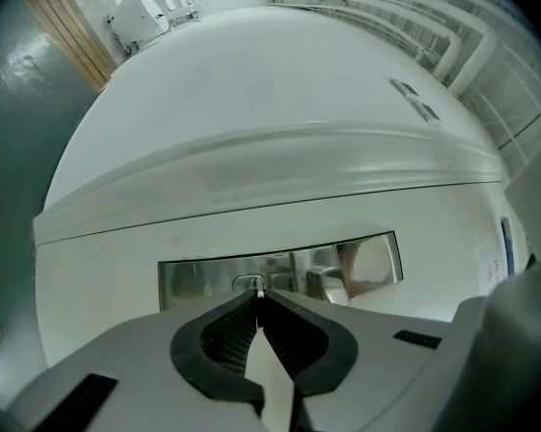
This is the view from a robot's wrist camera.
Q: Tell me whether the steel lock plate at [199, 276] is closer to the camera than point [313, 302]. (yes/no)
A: no
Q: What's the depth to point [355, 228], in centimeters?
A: approximately 17.8 cm
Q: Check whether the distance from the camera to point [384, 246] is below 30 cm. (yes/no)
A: yes
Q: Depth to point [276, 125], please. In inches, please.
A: approximately 7.7 in
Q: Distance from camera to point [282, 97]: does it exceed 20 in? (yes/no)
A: no
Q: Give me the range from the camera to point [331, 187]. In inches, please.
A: approximately 7.6 in
